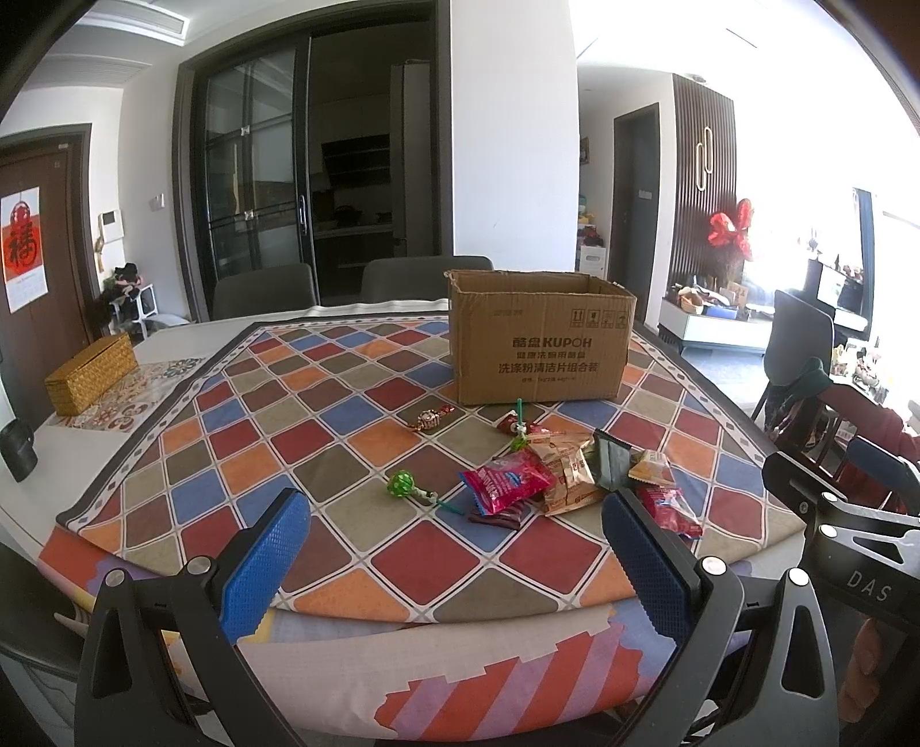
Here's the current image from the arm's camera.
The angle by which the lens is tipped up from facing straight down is 63°.
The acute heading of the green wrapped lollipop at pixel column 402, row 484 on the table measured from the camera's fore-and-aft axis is 80°.
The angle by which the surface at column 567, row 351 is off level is 89°.
